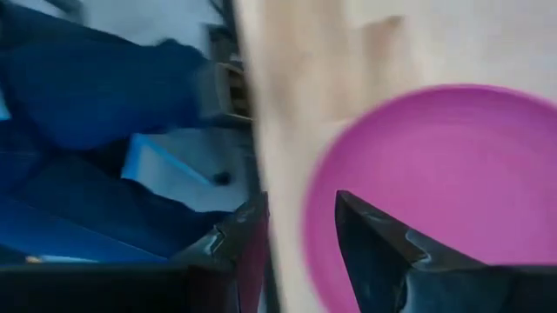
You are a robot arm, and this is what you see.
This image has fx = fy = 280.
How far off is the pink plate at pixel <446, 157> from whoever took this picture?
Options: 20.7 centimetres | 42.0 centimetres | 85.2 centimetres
20.7 centimetres

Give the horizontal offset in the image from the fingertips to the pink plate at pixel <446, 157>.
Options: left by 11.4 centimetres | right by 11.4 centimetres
right by 11.4 centimetres

